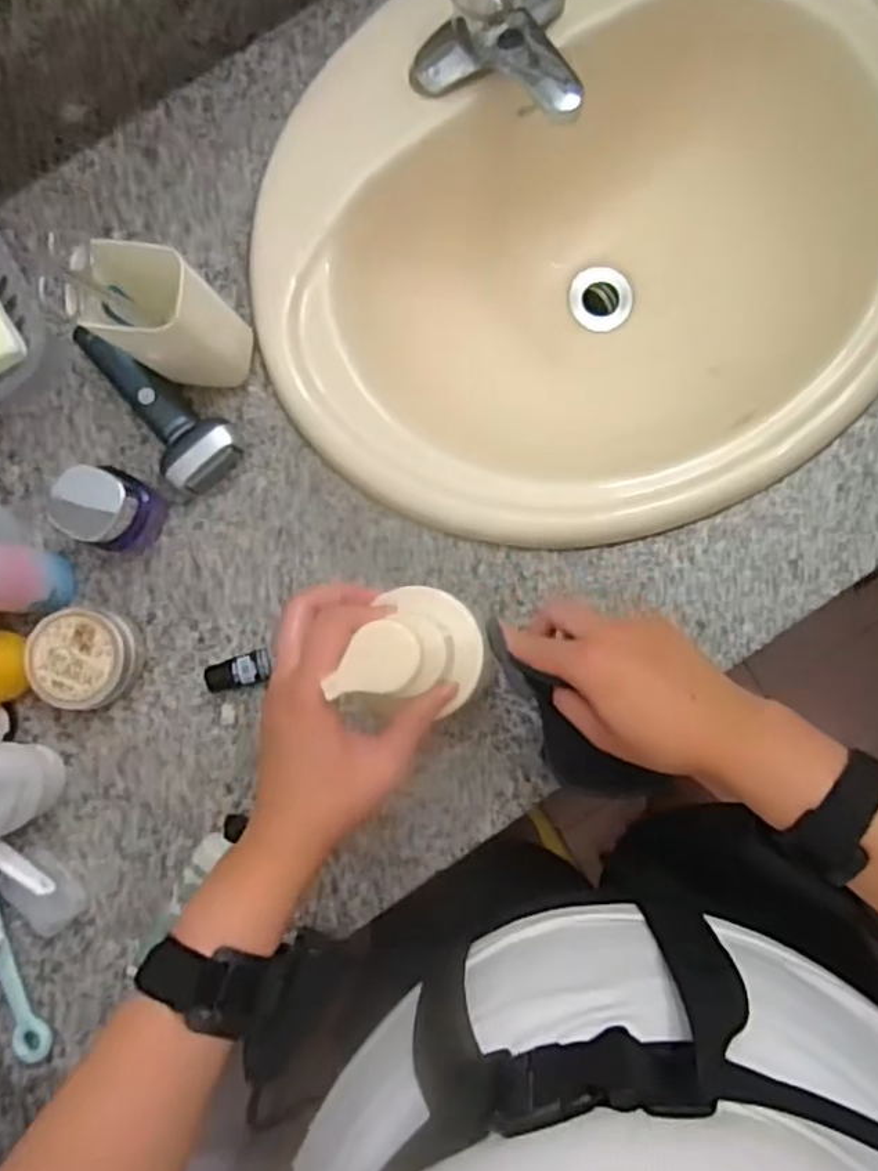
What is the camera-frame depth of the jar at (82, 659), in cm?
58.4
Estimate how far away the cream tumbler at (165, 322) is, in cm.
55.7
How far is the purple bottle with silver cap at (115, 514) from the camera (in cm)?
57.5
